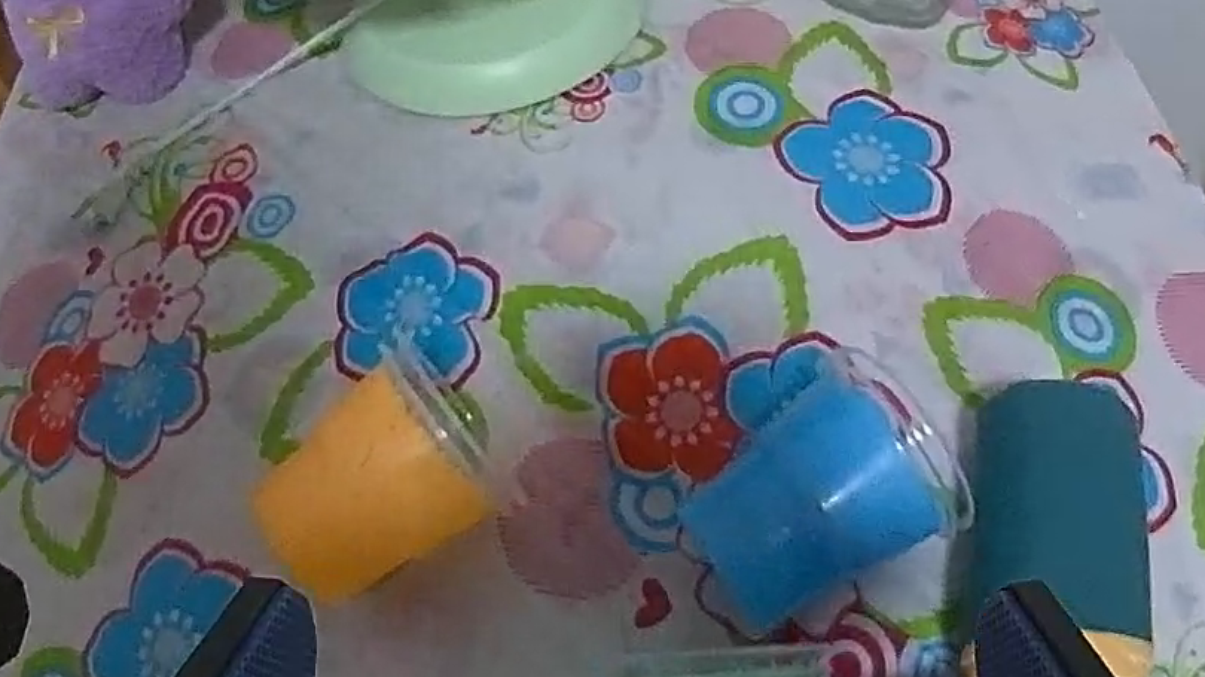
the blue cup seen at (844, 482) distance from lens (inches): 10.9
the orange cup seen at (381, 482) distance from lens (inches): 11.5
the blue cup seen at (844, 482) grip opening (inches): 2.3
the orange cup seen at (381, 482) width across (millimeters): 59
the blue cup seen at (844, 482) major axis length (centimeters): 8.2
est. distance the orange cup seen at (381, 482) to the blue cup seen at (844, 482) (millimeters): 150
